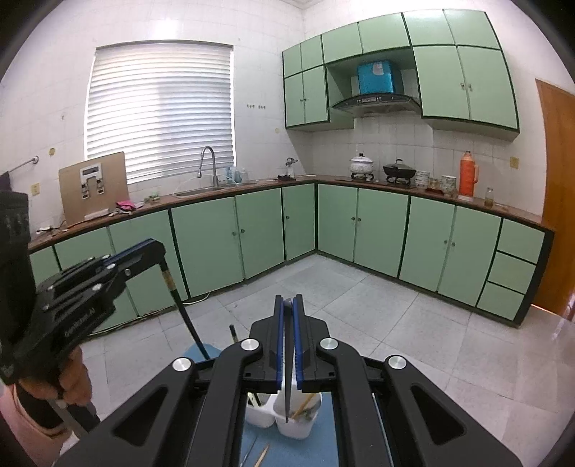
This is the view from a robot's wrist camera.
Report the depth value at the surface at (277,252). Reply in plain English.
In this image, the depth of the surface at (277,252) is roughly 197.2 centimetres.
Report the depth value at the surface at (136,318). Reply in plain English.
In this image, the depth of the surface at (136,318) is roughly 125.1 centimetres.
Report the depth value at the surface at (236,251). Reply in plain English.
In this image, the depth of the surface at (236,251) is roughly 167.1 centimetres.
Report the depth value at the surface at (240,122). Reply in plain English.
In this image, the depth of the surface at (240,122) is roughly 194.4 centimetres.
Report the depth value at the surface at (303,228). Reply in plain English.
In this image, the depth of the surface at (303,228) is roughly 212.9 centimetres.
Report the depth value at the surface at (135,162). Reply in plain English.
In this image, the depth of the surface at (135,162) is roughly 142.2 centimetres.
